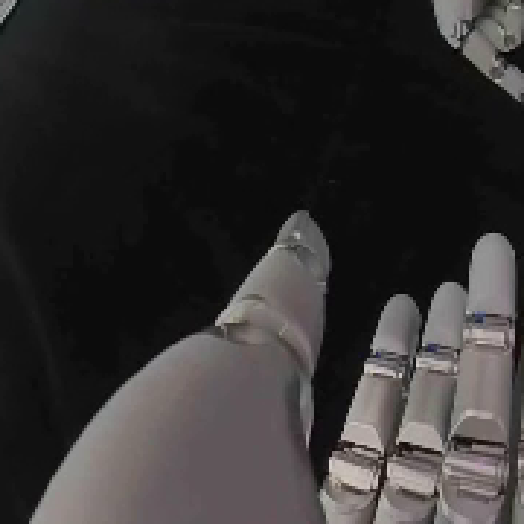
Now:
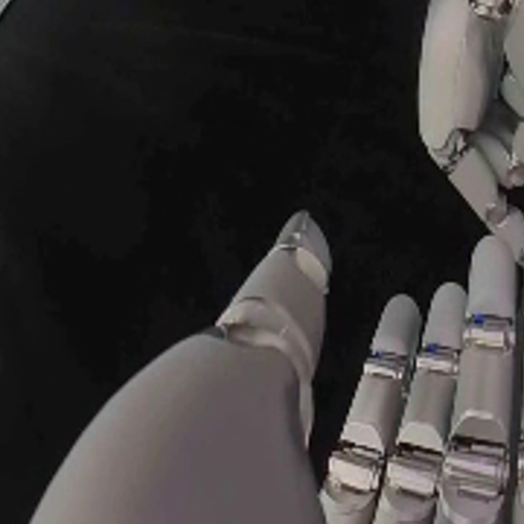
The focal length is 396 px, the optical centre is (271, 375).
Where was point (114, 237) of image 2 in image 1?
[121, 234]
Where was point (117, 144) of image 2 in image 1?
[122, 141]
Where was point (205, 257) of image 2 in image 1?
[212, 252]
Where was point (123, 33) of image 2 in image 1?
[126, 30]
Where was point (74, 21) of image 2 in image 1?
[76, 20]
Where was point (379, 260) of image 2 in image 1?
[387, 251]
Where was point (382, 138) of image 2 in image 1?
[388, 128]
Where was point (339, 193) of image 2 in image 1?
[345, 185]
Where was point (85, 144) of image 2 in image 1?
[90, 142]
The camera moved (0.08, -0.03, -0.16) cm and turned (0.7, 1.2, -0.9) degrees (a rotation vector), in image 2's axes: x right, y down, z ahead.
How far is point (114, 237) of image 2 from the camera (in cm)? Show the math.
Same point in image 1: (121, 234)
Lens distortion: too large to triangulate
Estimated depth ≈ 72.2 cm
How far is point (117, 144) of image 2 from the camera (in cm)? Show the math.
Same point in image 1: (122, 141)
Lens distortion: too large to triangulate
Estimated depth ≈ 75.3 cm
